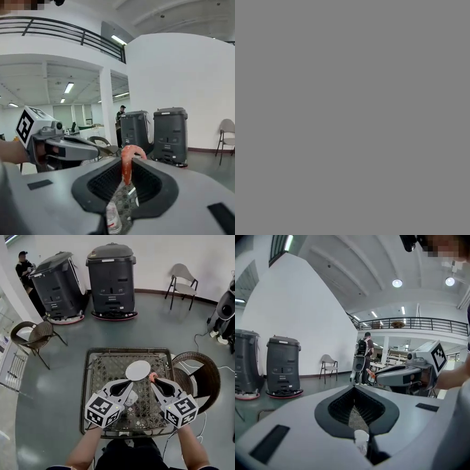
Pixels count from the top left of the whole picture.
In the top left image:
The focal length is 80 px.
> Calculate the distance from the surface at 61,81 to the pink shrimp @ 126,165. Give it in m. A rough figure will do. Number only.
3.4
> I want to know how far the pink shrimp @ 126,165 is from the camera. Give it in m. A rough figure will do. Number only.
0.1
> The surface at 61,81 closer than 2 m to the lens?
no
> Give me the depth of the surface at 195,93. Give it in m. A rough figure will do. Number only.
1.2
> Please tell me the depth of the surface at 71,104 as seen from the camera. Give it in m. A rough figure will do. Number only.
5.3
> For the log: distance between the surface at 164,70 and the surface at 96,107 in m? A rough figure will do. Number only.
5.0
